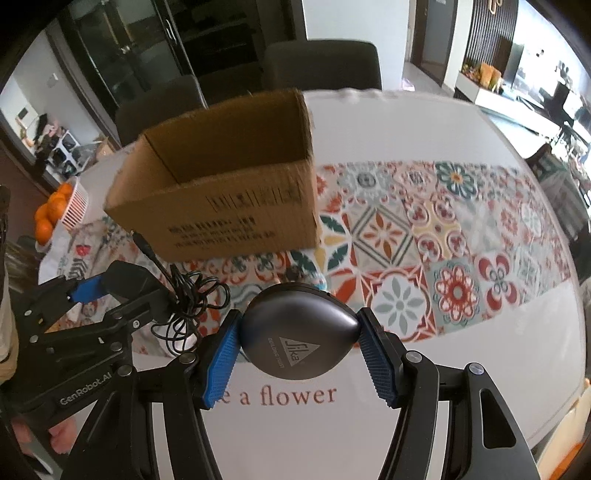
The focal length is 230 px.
Input: In this photo, does the surface at (207, 93) lie less than 400 cm from the point the shot was taken from?
A. No
B. Yes
Output: B
Input: How far from the camera would you say the glossy patterned tablecloth at (443, 236) is?
A. 69.7 cm
B. 28.8 cm
C. 44.8 cm
D. 108.3 cm
Output: B
Input: So how far away from us is the surface at (233, 340) in this picture?
A. 23.8 cm
B. 15.5 cm
C. 10.1 cm
Output: C
Input: how far away is the surface at (282, 119) from the camera in this shot
A. 13.2 cm
B. 48.5 cm
C. 25.3 cm
Output: C
Input: I need the actual distance from the surface at (162, 306) to the smooth grey satin-finish mouse at (298, 332), not the on-screen one.
A. 4.5 cm
B. 9.8 cm
Output: B
Input: Which has the larger depth value, the surface at (195, 191) or the smooth grey satin-finish mouse at (298, 332)?
A. the smooth grey satin-finish mouse at (298, 332)
B. the surface at (195, 191)
Output: B
